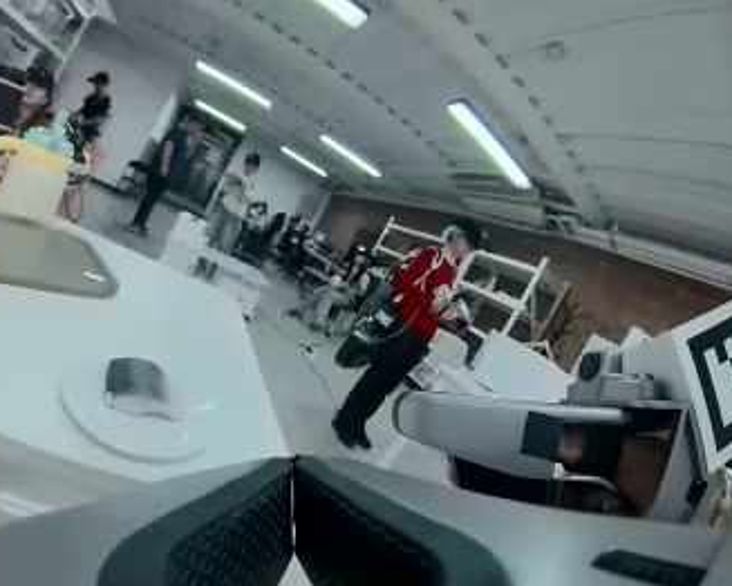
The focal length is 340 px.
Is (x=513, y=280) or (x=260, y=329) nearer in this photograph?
(x=260, y=329)

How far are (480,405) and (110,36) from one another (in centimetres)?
661.0

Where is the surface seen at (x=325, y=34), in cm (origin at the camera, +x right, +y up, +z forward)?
(-30.1, 263.3, 293.1)

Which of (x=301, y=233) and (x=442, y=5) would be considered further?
(x=301, y=233)

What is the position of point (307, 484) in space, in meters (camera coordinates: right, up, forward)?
(-0.016, -0.058, 0.093)

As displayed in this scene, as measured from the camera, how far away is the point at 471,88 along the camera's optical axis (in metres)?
2.80

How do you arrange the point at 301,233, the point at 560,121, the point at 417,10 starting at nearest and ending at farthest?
the point at 417,10 < the point at 560,121 < the point at 301,233

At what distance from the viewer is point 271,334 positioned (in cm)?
310.1

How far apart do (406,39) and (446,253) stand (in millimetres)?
1978

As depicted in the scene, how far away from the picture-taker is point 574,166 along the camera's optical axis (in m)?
3.09

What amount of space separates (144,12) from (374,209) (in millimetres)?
4689

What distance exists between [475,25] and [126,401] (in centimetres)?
293.3

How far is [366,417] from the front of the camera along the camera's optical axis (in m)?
2.08

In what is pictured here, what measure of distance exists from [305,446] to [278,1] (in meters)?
3.84

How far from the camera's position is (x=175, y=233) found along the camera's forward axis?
2.46 metres

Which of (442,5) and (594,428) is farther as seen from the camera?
(442,5)

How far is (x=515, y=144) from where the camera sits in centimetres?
326.9

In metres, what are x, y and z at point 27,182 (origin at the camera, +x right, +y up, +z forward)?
(-0.571, 0.197, 0.386)

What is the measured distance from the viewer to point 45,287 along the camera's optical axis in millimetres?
306

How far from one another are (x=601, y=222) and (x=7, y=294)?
184.04 inches

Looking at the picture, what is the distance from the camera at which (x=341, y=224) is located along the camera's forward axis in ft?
17.55

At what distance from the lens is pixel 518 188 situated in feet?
13.07

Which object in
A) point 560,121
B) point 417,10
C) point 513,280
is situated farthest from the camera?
point 513,280
